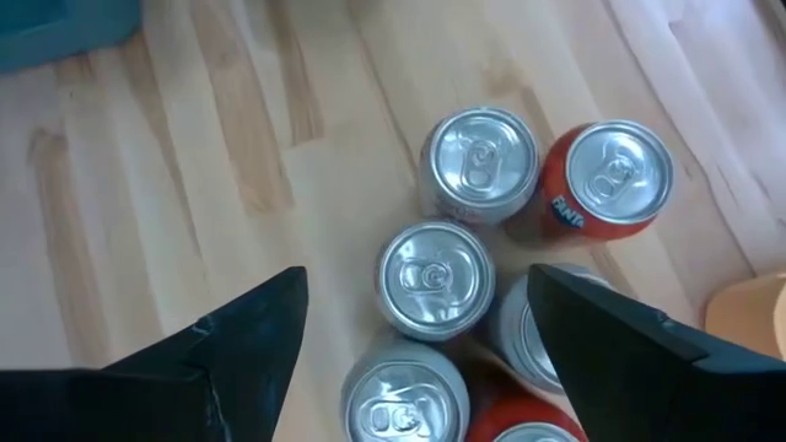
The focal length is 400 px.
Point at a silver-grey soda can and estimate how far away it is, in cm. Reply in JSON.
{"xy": [479, 155], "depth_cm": 20.4}
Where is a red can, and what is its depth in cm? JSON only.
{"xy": [598, 200], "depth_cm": 19.8}
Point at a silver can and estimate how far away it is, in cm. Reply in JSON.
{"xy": [435, 268], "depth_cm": 19.7}
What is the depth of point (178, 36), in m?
0.359
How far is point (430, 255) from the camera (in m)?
0.197
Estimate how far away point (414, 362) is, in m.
0.192
